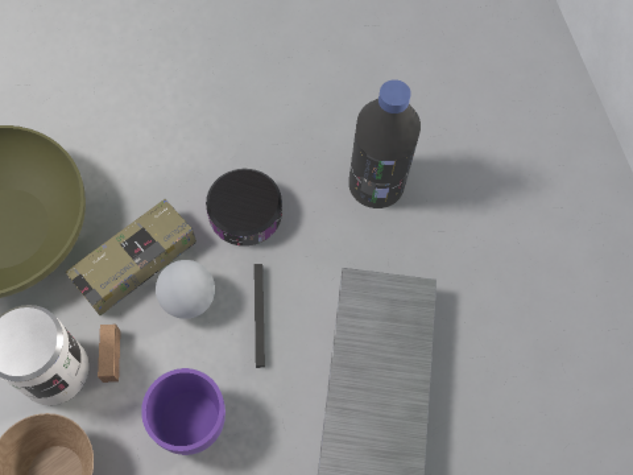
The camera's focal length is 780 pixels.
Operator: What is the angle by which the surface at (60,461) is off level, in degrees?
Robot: 0 deg
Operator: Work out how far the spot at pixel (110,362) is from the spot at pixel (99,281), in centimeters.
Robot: 8.7 cm
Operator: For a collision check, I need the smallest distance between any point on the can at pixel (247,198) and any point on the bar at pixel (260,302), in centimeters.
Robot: 2.5 cm
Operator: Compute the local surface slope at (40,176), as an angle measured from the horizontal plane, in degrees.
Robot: 30 deg
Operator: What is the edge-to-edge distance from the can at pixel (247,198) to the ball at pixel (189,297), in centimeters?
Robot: 4.7 cm
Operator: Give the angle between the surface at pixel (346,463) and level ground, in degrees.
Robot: 0 deg
